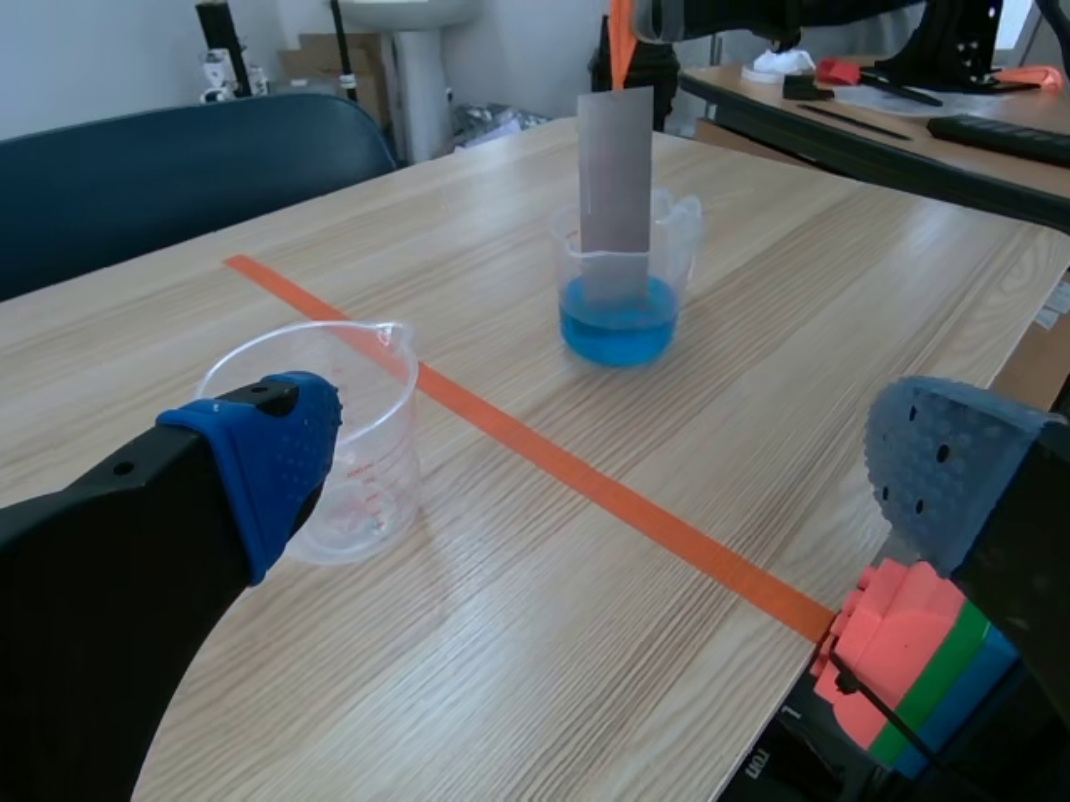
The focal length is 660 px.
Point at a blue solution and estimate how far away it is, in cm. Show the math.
Position in the image: (619, 335)
Edge pixels: (560, 321), (676, 321)
Size in the image = 676 - 560 = 116 px
Physical size ~ 7.3 cm
Distance = focal length * physical size / size in the image = 660 * 7.3 / 116 = 41.5 cm
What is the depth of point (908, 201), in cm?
65.5
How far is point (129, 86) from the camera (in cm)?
179.3
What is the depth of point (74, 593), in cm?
6.1
